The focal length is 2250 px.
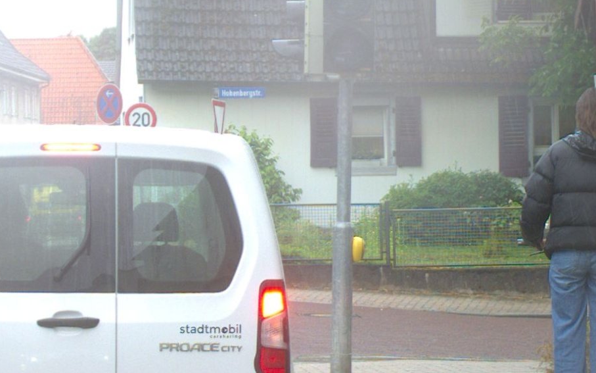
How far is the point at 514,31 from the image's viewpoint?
131ft

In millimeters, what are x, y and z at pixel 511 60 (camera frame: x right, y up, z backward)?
(3944, 2309, -41767)

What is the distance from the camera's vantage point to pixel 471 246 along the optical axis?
37.8 metres

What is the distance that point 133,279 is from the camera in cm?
878

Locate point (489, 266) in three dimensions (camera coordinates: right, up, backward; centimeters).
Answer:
(266, -110, -3121)

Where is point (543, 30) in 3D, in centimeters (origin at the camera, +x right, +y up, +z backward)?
(432, 272, -3982)

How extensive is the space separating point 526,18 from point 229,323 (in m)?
33.8

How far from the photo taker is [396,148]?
4204cm

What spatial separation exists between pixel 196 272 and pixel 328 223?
26.8m

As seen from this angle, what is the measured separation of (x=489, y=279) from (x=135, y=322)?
2258 centimetres

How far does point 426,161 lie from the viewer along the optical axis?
136ft

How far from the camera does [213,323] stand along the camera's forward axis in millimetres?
8826

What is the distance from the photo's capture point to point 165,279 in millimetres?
8812

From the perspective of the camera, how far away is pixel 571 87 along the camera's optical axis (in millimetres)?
39137

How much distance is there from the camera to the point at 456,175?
39004 millimetres
